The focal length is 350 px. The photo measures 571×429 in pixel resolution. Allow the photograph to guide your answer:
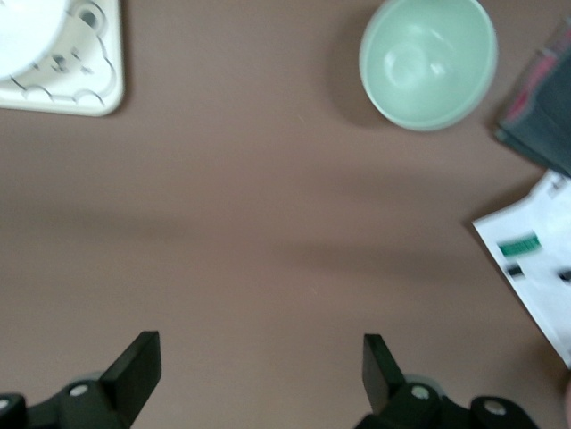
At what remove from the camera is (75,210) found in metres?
0.419

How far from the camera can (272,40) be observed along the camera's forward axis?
363 millimetres

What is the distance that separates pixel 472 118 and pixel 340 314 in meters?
0.285

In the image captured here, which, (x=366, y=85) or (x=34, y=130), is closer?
(x=366, y=85)

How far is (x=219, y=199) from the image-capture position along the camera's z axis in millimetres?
415

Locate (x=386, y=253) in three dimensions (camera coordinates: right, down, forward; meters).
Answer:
(0.124, 0.047, 0.432)

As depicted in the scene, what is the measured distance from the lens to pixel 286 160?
1.311ft

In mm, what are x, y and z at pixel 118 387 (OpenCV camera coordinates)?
(-56, 57, 113)

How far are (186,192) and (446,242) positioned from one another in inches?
12.76

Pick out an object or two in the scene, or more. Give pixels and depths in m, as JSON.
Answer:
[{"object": "plate", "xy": [27, 37], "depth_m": 0.362}, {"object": "green bowl", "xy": [428, 58], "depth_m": 0.354}]

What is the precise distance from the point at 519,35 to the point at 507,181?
0.156m

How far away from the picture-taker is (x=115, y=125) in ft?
1.280

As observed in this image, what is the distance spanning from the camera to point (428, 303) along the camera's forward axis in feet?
1.480

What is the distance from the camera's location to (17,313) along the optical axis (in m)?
0.461

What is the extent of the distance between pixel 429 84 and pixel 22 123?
0.454m

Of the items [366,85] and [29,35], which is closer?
[366,85]

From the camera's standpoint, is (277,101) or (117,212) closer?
(277,101)

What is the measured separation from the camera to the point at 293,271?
44.1 cm
